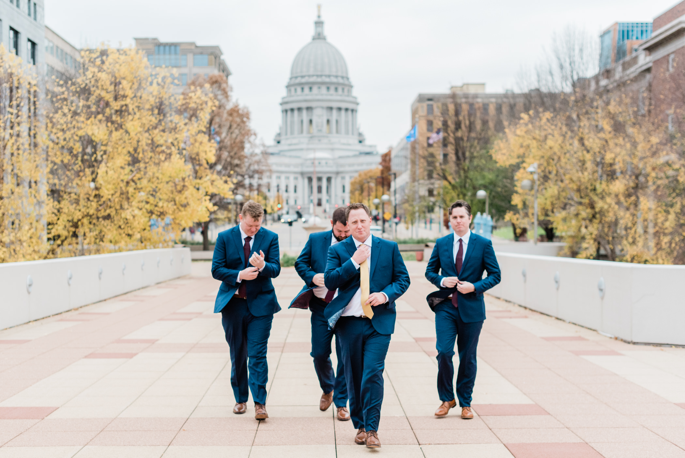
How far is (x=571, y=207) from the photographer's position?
25297 mm

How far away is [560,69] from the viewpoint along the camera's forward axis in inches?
1271

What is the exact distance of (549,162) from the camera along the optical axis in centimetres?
2670

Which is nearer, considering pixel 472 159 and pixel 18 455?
pixel 18 455

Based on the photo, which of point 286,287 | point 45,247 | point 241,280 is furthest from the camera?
point 286,287

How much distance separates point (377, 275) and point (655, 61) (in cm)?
3635

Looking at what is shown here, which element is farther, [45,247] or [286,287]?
[286,287]

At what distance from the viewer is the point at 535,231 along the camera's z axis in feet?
89.7

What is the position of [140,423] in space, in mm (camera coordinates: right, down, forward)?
(-1874, 1795, 6168)

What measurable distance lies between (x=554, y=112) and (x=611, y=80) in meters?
3.05

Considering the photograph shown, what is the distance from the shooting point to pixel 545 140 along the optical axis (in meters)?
27.3

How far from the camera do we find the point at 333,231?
20.1ft

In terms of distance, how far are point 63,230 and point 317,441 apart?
53.4 ft

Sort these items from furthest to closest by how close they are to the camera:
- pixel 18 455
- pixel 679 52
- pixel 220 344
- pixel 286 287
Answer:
pixel 679 52 → pixel 286 287 → pixel 220 344 → pixel 18 455

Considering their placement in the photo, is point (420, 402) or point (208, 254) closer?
point (420, 402)

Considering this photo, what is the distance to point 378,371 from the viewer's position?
17.3 feet

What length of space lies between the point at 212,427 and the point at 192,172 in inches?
894

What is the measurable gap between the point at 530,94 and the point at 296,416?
117ft

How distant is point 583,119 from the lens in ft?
79.5

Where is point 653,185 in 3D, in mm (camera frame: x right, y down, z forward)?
(10229, -1434, 21938)

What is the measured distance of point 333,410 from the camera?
667cm

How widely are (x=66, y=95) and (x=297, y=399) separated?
58.9 ft

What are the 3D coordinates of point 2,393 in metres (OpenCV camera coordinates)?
(-3.66, 1.77, 7.18)
